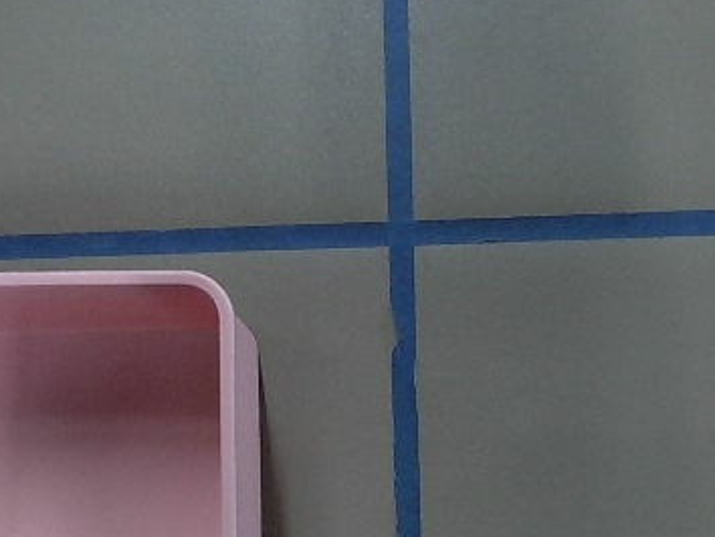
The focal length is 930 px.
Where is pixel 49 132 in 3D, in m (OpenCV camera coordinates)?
(-0.128, -0.057, 0.390)

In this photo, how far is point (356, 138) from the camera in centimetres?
38.4

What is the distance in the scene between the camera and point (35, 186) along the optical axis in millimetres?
388

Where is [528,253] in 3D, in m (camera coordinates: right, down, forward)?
(0.069, -0.006, 0.377)

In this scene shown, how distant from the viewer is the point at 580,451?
368mm

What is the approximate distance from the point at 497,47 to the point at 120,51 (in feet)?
0.513

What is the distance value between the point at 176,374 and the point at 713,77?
24.7 centimetres

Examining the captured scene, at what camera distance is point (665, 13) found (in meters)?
0.384

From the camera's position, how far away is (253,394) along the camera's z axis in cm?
35.1

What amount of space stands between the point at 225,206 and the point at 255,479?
0.112 meters

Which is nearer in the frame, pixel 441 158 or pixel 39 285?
pixel 39 285

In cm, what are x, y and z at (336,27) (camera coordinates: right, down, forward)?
(-0.9, -9.9, 39.0)

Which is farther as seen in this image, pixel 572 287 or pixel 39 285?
pixel 572 287

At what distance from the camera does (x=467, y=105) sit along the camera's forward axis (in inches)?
15.11

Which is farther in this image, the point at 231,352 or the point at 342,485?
the point at 342,485

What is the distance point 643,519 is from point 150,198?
236 millimetres

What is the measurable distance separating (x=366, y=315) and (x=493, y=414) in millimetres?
64

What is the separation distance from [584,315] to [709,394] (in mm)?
57

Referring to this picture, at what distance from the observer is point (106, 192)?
0.386 meters

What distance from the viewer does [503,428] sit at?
37.0 centimetres

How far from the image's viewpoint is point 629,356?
0.371 metres
